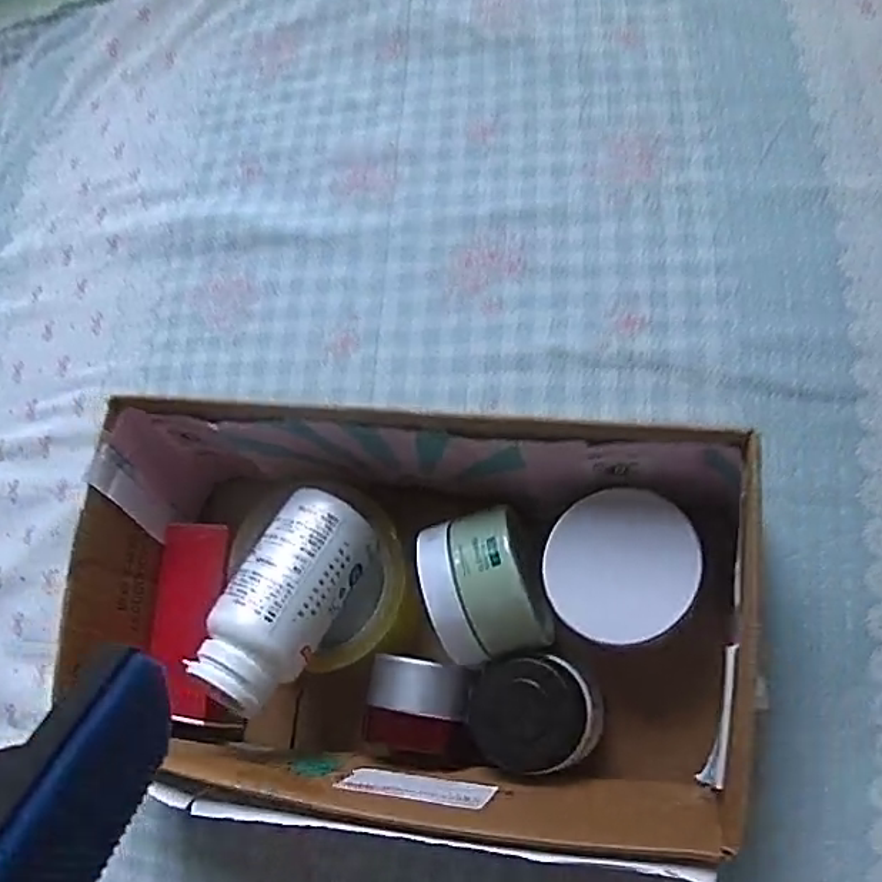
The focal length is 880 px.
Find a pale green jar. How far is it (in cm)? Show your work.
Position in the image: (480, 581)
Endpoints: (458, 518), (501, 660)
Size in pixels = sqrt((501 - 458)^2 + (660 - 518)^2) = 148 px
Real size: about 6.7 cm
Distance = focal length * real size / size in pixels = 880 * 6.7 / 148 = 39.8 cm
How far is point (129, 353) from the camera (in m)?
0.542
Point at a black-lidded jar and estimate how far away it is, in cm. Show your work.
Position in the image: (534, 712)
Endpoints: (468, 735), (597, 696)
Size in pixels = sqrt((597 - 468)^2 + (735 - 696)^2) = 135 px
Real size: about 6.0 cm
Distance = focal length * real size / size in pixels = 880 * 6.0 / 135 = 39.1 cm
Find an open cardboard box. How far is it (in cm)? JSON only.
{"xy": [734, 775], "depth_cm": 29.8}
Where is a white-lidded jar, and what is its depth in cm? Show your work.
Position in the image: (622, 565)
Endpoints: (564, 625), (679, 510)
Size in pixels = sqrt((679 - 564)^2 + (625 - 510)^2) = 163 px
Real size: about 7.0 cm
Distance = focal length * real size / size in pixels = 880 * 7.0 / 163 = 37.8 cm
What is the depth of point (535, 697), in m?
0.368
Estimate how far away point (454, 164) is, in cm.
53.5
